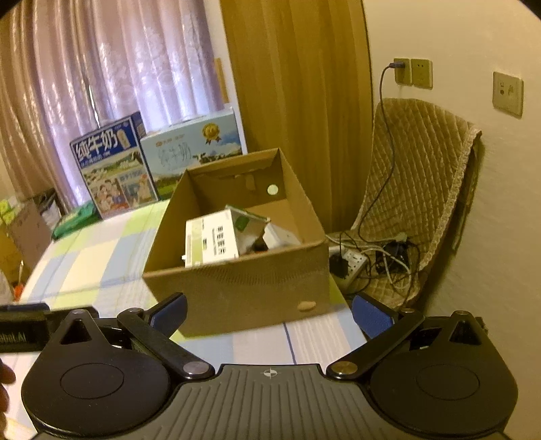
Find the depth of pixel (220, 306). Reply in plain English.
Pixel (220, 306) is at a depth of 11.8 inches.

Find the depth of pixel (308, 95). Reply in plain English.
Pixel (308, 95) is at a depth of 30.1 inches.

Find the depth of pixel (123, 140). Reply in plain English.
Pixel (123, 140) is at a depth of 23.2 inches.

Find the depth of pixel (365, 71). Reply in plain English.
Pixel (365, 71) is at a depth of 29.2 inches.

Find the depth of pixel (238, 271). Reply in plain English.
Pixel (238, 271) is at a depth of 10.6 inches.

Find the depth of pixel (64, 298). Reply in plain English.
Pixel (64, 298) is at a depth of 17.1 inches.

